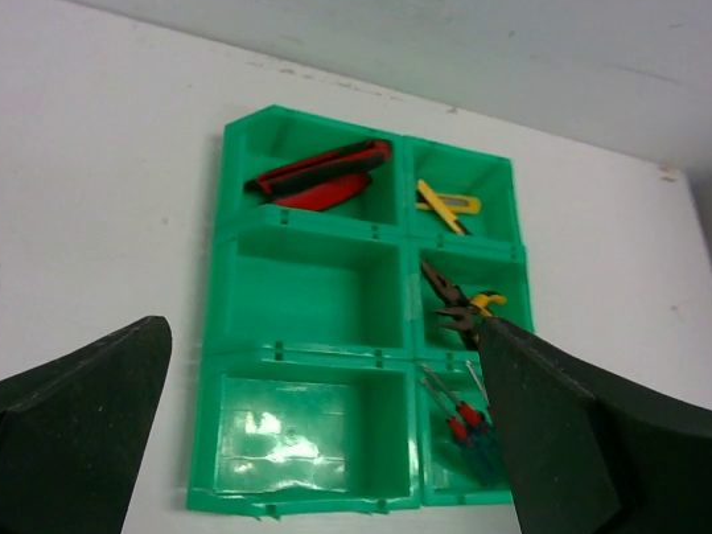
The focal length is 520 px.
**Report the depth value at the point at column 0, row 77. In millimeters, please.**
About 482 mm.

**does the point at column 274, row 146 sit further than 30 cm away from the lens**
Yep.

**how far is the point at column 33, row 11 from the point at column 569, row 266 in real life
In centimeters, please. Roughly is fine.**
About 68 cm.

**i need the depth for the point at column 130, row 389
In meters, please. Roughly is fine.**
About 0.12 m.

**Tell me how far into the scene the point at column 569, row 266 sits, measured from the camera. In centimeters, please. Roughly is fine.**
About 68 cm.

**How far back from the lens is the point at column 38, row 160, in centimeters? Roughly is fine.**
About 47 cm.

